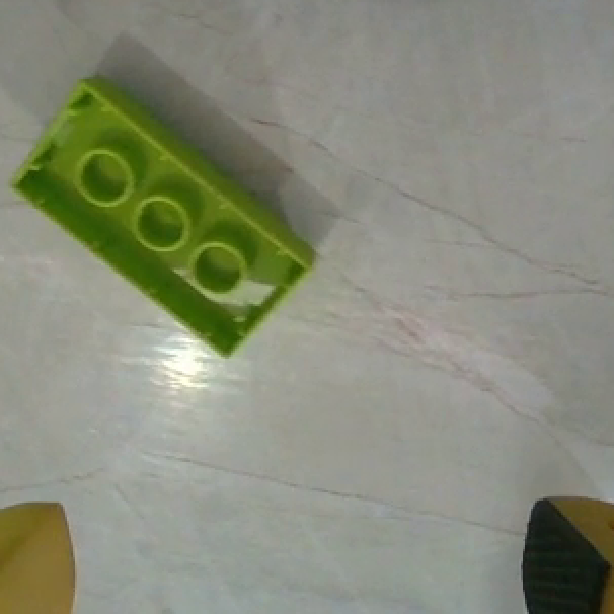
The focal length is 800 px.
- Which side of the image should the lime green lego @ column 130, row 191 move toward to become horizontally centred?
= right
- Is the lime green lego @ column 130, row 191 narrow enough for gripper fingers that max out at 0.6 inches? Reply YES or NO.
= NO.
